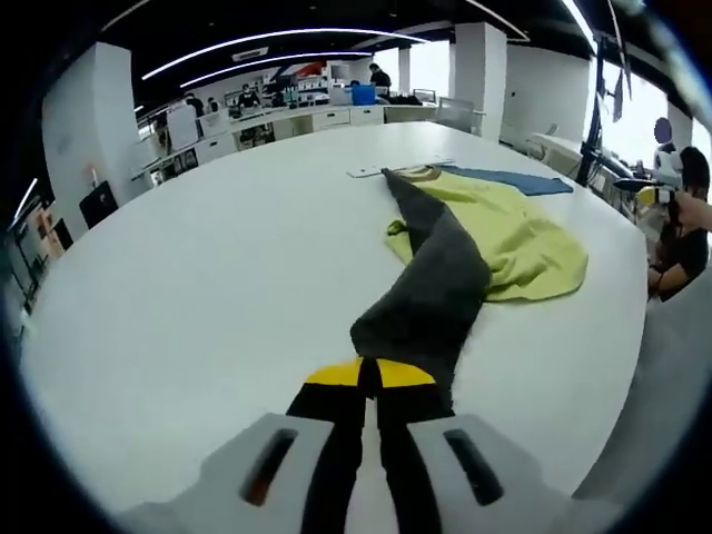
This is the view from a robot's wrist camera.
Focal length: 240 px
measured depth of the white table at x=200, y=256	29 centimeters.
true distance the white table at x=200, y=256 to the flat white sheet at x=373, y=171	37 centimeters.
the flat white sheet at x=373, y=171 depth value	48 centimeters.
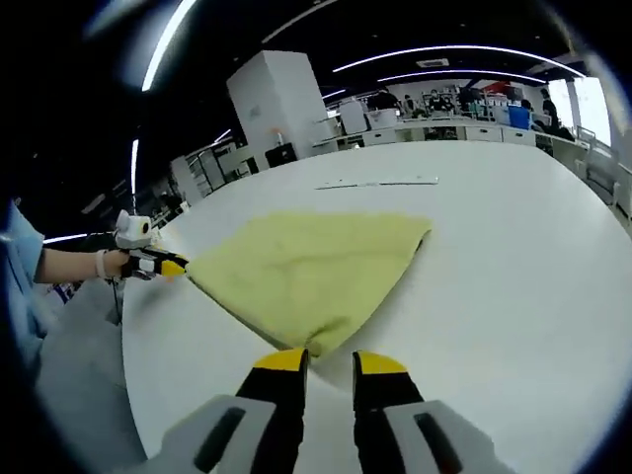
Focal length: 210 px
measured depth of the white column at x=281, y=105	213 centimeters.
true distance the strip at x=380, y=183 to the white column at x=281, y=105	253 centimeters.
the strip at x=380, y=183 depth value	41 centimeters.
